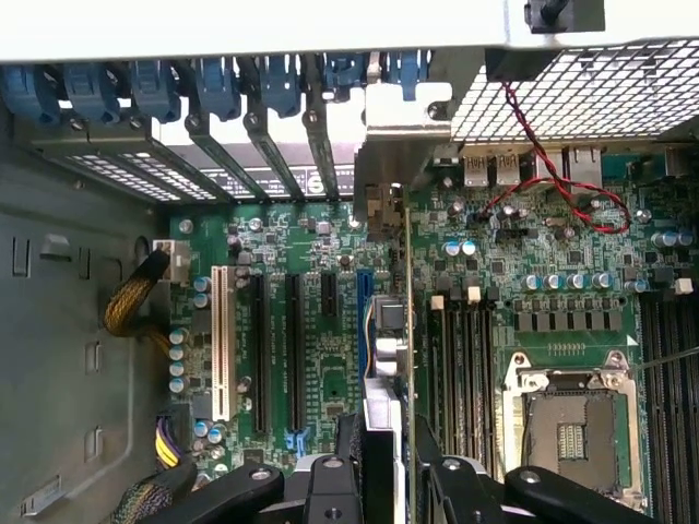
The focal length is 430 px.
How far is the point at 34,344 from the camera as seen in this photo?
159 mm

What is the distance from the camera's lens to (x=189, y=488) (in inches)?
7.73

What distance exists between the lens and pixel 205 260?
0.26 metres

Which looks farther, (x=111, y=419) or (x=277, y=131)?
(x=111, y=419)

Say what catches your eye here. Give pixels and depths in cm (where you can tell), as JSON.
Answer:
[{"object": "gpu", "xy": [389, 328]}, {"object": "green motherboard", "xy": [328, 382], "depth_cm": 25.1}, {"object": "bare processor socket", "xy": [569, 421], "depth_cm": 24.4}]

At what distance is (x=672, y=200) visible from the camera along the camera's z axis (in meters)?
0.25

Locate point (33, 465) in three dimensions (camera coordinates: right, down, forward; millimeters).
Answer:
(-116, 73, 157)

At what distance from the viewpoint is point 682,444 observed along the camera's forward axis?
0.793 feet

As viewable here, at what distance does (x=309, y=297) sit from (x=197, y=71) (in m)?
0.15

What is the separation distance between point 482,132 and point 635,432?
19.3cm

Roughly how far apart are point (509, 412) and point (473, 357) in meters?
0.04

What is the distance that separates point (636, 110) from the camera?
183mm

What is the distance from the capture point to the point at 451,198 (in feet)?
0.84

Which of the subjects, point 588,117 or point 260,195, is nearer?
point 588,117

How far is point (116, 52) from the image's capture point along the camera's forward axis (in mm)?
106

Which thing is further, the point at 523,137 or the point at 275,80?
the point at 523,137

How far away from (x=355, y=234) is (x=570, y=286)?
5.09 inches

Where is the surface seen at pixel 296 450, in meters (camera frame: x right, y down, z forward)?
(-0.030, 0.105, 0.245)
